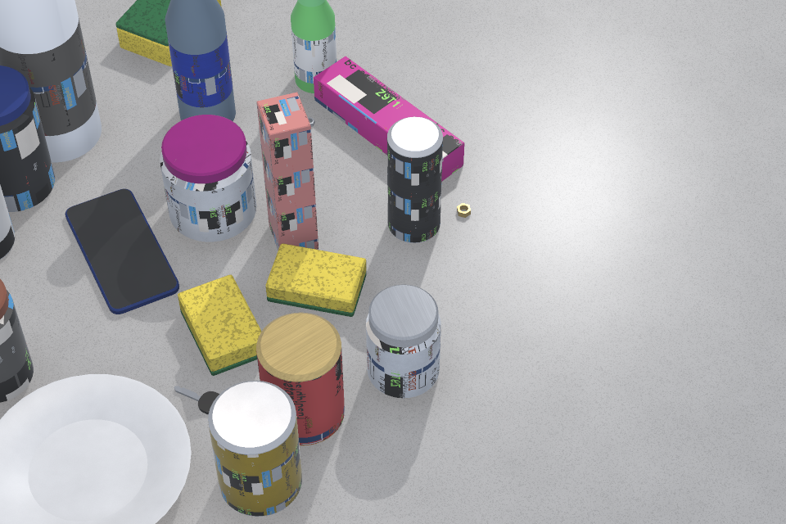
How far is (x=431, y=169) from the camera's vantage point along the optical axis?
148.6 cm

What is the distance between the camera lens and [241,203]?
1541 millimetres

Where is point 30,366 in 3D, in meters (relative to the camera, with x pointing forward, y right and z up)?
(1.452, -0.337, -0.097)

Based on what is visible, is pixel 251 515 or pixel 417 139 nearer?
pixel 251 515

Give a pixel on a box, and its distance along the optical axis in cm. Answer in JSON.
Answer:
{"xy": [375, 109], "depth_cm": 163.6}

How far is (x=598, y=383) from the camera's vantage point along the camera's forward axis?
4.790ft

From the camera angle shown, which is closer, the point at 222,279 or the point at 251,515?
the point at 251,515

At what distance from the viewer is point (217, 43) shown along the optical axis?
1.578 meters

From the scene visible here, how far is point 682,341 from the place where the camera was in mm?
1490

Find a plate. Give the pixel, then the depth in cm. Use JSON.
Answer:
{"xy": [92, 453], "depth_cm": 140.9}

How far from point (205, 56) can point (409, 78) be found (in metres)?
0.250

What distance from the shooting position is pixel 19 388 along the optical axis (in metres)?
1.442

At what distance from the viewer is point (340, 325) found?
150.4 centimetres

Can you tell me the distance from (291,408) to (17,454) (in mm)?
272

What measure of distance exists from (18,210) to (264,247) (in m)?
0.255

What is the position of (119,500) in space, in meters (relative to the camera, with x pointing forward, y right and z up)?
(1.378, -0.241, -0.211)

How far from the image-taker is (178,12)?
1547 mm

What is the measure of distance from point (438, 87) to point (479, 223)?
0.657ft

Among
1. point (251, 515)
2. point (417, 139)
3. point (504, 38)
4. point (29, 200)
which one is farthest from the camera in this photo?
point (504, 38)
